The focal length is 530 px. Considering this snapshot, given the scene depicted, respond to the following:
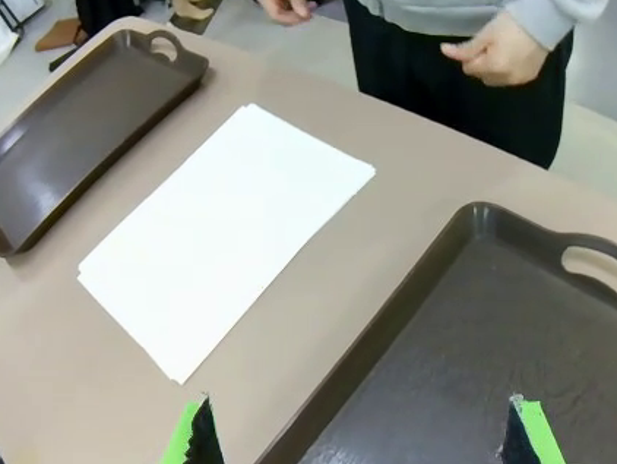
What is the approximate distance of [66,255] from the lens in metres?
0.607

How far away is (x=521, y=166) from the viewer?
20.16 inches

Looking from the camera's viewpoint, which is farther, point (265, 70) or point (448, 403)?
point (265, 70)

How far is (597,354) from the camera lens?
1.252ft

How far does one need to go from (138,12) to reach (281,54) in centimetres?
118.7

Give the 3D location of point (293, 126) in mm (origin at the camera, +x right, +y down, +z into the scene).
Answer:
(-20, -127, 626)

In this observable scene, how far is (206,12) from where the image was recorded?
2.514m

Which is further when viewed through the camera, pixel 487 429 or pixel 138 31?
pixel 138 31

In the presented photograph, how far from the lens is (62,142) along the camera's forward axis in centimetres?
73.7

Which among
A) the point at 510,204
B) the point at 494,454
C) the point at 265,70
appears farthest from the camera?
the point at 265,70

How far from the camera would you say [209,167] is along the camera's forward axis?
0.621 meters

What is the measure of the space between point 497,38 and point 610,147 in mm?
1286

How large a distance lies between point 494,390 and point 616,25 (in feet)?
6.976

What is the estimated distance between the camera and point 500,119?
0.794 metres

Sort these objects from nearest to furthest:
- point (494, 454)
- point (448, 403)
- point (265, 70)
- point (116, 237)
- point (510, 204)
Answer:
point (494, 454) < point (448, 403) < point (510, 204) < point (116, 237) < point (265, 70)

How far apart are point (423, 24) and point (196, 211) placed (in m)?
0.403

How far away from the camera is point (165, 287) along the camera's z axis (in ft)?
1.768

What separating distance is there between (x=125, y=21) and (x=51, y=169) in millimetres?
390

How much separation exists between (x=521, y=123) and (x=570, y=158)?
2.940 feet

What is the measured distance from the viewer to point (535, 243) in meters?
0.443

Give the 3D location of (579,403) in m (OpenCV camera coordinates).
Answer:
(0.216, 0.136, 0.365)

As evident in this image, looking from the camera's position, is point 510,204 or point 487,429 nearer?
point 487,429

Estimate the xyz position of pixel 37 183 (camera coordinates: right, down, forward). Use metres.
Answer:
(-0.399, -0.074, 0.700)
